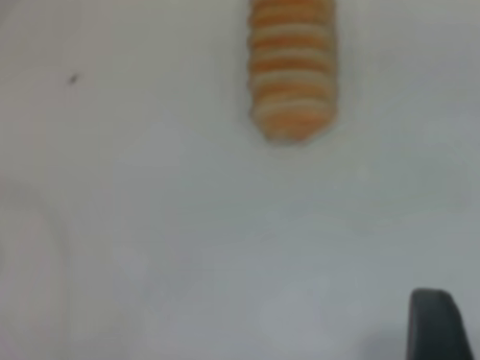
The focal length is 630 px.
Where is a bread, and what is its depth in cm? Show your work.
Pixel: (293, 31)
Opposite edges: (248, 44), (335, 44)
Span in the image = 335 − 248 = 87 px
Real span ≈ 6.1 cm
Distance = focal length × real span ÷ span in the image = 630 × 6.1 ÷ 87 = 44.2 cm
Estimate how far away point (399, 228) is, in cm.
44.4
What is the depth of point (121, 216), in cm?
45.0
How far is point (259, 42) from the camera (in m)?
0.45
